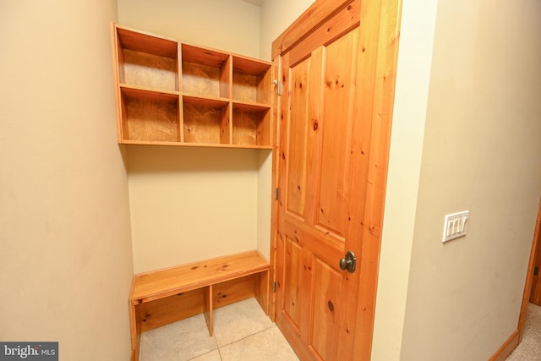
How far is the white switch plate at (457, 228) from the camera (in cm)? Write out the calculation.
Endpoints: (468, 210), (442, 242)
True span ≈ 17.2 cm
Span in pixels = sqrt((468 - 442)^2 + (242 - 210)^2) = 41 px
Focal length ≈ 210 px
Depth = focal length * true span / span in pixels = 210 * 17.2 / 41 = 88.1 cm
